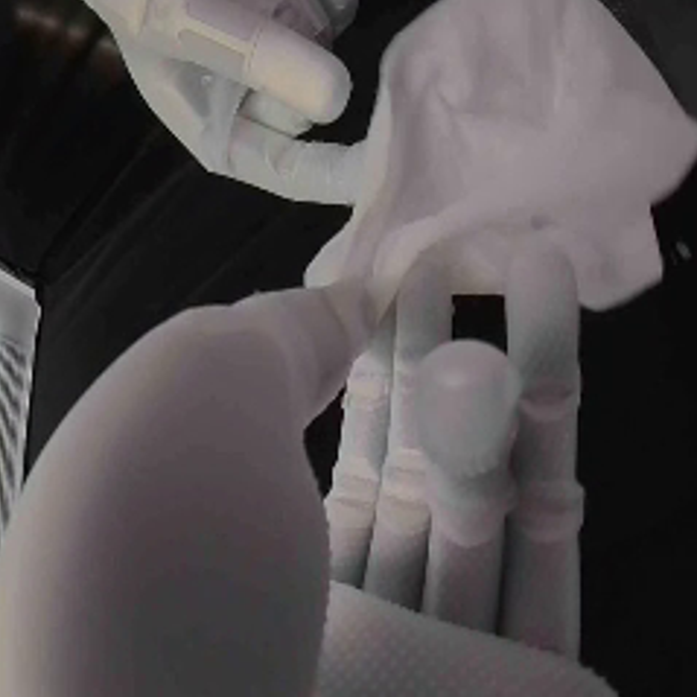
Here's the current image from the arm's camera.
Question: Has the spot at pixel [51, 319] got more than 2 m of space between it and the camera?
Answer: No

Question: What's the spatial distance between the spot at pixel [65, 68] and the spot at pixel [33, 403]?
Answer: That's roughly 0.892 m.

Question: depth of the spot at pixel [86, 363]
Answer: Somewhere near 0.961 m.

